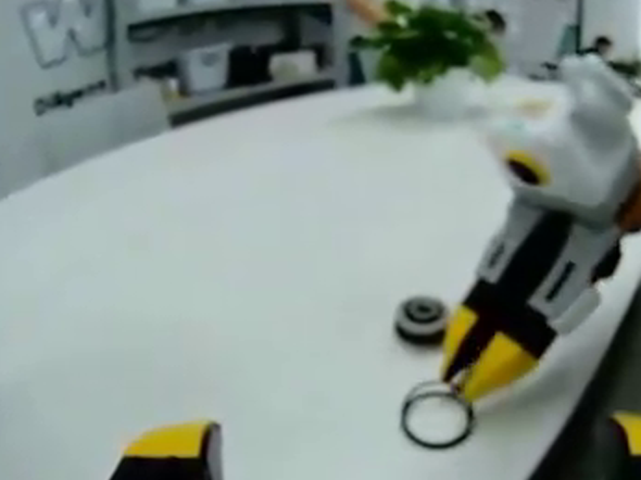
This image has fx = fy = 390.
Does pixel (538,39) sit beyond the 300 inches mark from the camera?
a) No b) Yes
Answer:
a
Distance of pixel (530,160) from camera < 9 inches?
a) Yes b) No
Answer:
a
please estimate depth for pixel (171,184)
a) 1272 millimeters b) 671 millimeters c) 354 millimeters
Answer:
b
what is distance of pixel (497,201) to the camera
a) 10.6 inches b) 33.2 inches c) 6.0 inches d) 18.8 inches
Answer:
d
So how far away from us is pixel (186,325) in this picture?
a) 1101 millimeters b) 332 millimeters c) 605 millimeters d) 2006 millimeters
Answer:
b
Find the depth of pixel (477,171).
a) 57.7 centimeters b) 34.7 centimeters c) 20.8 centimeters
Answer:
a
